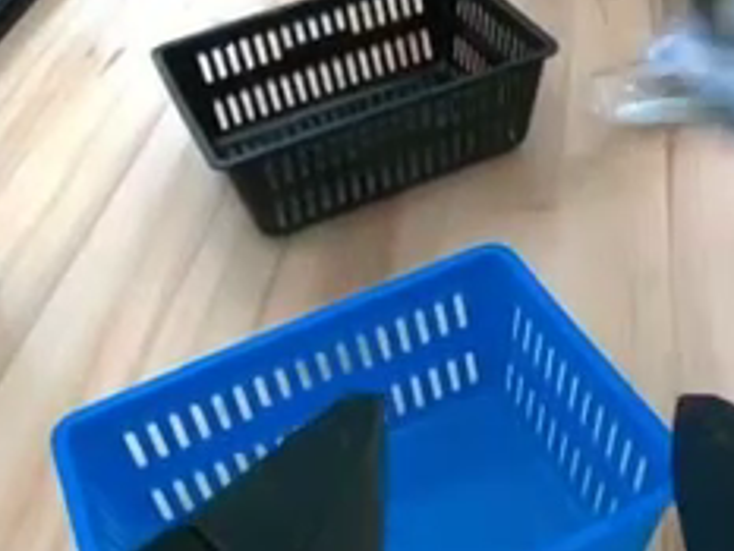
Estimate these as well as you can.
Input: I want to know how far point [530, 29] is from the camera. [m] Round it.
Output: 0.44
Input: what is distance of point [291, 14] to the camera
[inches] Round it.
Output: 19
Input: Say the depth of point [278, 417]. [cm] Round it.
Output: 34
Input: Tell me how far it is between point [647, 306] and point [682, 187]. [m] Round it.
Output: 0.07
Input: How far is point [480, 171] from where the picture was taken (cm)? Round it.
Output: 46
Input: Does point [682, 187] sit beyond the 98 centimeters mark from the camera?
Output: no
